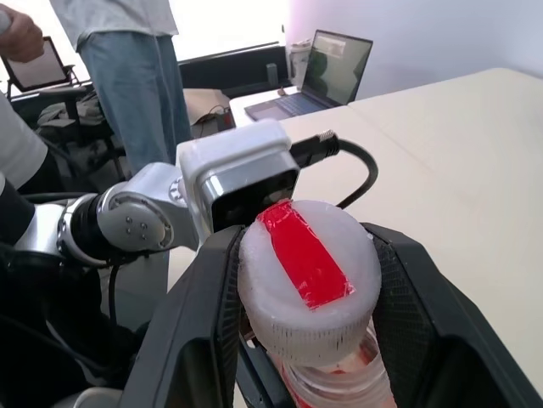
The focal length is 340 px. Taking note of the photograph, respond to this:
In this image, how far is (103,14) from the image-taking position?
0.946 meters

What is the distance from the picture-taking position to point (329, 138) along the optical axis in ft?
0.510

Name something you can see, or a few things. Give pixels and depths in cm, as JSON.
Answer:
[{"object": "laptop", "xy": [327, 63], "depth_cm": 108.4}]

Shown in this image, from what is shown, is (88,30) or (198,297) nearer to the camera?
(198,297)

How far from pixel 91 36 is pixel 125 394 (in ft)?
3.749

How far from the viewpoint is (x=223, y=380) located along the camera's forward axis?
0.204 ft

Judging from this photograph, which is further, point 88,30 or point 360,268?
point 88,30

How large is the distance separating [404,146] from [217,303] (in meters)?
0.543

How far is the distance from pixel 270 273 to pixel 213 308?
21mm

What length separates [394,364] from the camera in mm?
71

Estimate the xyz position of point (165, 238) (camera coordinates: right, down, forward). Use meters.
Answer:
(-0.075, 0.025, 0.245)

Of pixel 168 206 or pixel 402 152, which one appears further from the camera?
pixel 402 152

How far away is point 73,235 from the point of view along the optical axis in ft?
0.891

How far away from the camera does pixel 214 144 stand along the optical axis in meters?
0.129

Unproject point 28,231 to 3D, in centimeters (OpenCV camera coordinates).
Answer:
(-21.2, 2.4, 29.4)

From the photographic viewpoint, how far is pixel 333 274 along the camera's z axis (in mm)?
76

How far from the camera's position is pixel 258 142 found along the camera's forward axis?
0.130 meters

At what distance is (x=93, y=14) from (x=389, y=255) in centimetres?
115.2
